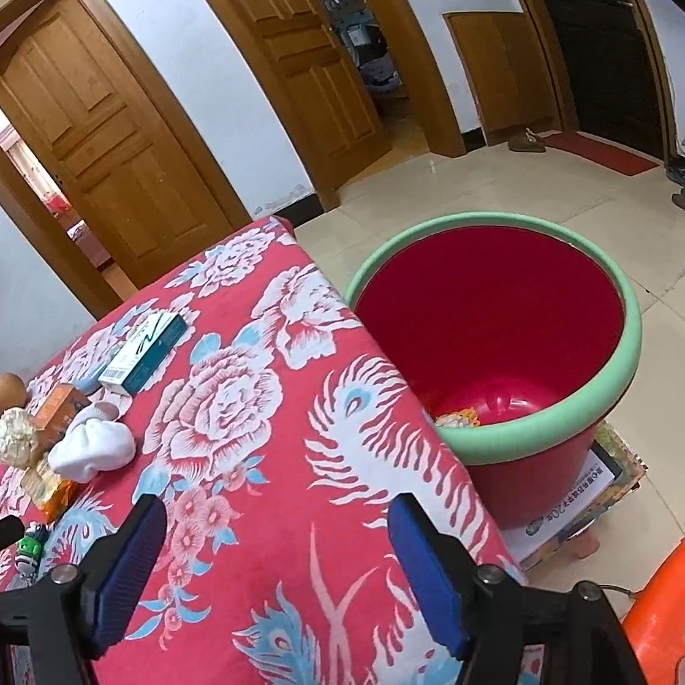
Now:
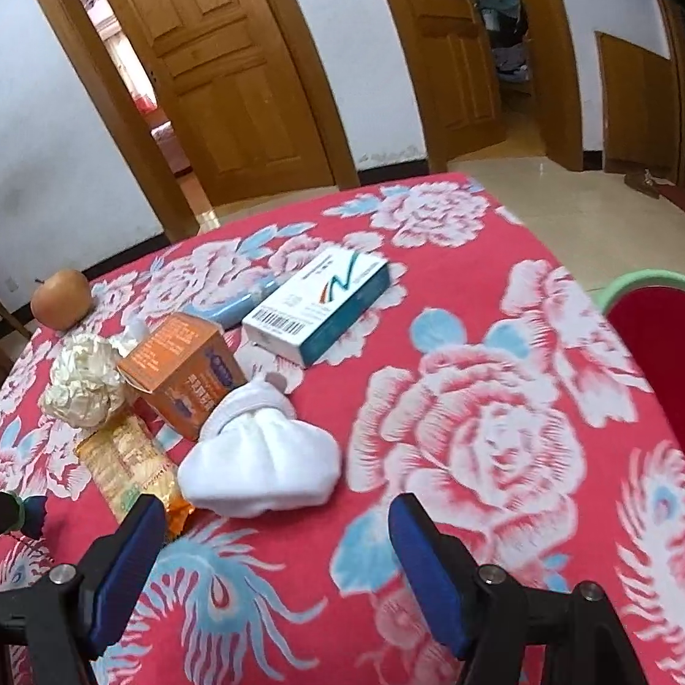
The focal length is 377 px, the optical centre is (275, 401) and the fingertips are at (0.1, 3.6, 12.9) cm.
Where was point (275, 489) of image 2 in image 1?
[88, 455]
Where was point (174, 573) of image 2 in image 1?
[67, 529]
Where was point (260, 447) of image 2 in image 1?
[82, 438]
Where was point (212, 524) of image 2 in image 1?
[84, 495]
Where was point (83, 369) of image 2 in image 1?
[11, 427]
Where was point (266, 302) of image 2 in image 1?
[111, 364]
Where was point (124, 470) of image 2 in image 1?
[39, 479]
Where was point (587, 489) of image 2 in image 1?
[282, 411]
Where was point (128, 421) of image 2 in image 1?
[43, 456]
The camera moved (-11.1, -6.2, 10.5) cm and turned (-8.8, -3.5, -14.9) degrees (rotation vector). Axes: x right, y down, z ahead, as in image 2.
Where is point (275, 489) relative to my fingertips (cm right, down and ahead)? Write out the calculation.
Match in image 1: (88, 455)
Lens distortion: too large to triangulate
Estimated depth ≈ 13.2 cm
Right of the camera = (x − centre x) × depth / focal length = (275 − 275) × 13.2 / 377 = 0.0 cm
Down from the camera = (y − centre y) × depth / focal length = (489 − 401) × 13.2 / 377 = 3.1 cm
From the fingertips = (right, down, depth) − fingertips = (0.0, 3.1, 13.2) − (0.1, 3.6, 12.9) = (-0.1, -0.5, 0.3) cm
Between the fingers? yes
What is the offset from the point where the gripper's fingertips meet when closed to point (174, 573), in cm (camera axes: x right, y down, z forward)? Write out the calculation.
Match in image 1: (67, 529)
Lens distortion: large, but it mostly cancels out here
Corrected for the turn = (67, 529) rotated by (8.8, 3.5, 14.9) degrees = (84, 414)
Disparity in y = 414 − 573 = -159 px
Pixels from centre = 414 − 401 = 13 px
Depth = (focal length × move down − pixels from centre × move ahead) / disparity = (377 × (-6.2) − 13 × 10.5) / (-159) = (-2337.4 − 136.5) / (-159) = -2473.9 / (-159) = 15.6 cm
Right of the camera ≈ -4.6 cm
Down from the camera ≈ 7.9 cm
From the fingertips = (right, down, depth) − fingertips = (-4.6, 7.9, 15.6) − (0.1, 3.6, 12.9) = (-4.7, 4.3, 2.7) cm
Between the fingers? no
